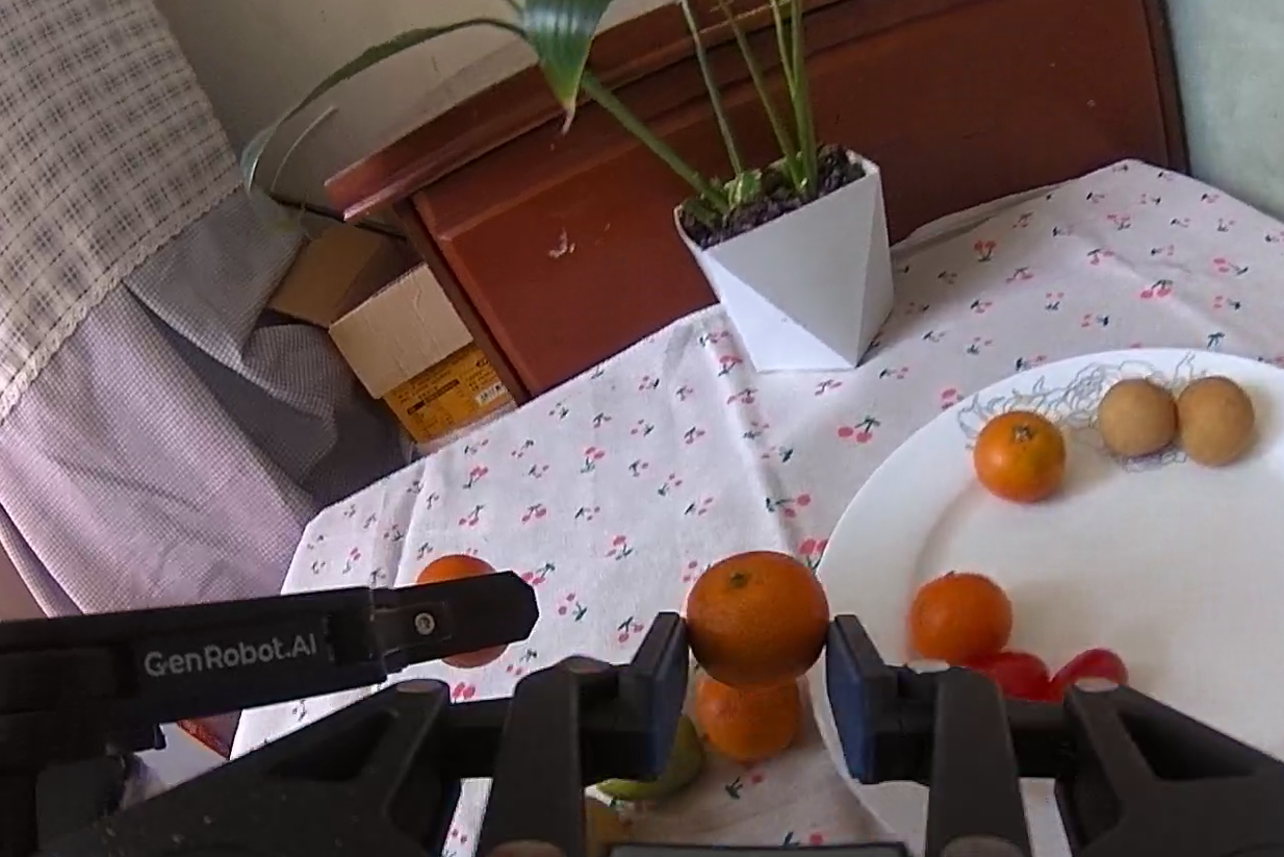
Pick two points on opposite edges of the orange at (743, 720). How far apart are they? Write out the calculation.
Physical span ~ 2.9 cm
Opposite edges: (697, 720), (801, 722)
Span in the image = sqrt((801 - 697)**2 + (722 - 720)**2) = 104 px
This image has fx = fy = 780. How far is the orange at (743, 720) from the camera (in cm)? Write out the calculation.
Distance from the camera = focal length * physical span / span in the image = 780 * 2.9 / 104 = 21.8 cm
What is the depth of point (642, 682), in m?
0.101
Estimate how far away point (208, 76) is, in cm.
60.0
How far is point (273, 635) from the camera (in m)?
0.108
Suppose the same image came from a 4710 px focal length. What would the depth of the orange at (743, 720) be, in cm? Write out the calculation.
Distance from the camera = focal length * physical span / span in the image = 4710 * 2.9 / 104 = 131.3 cm
